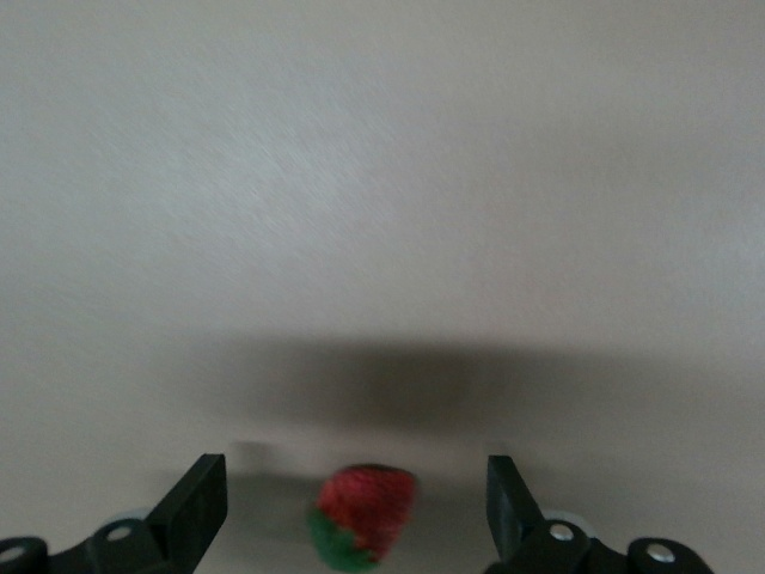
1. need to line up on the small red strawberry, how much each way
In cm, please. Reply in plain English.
0.1 cm right and 1.5 cm down, then it's aligned.
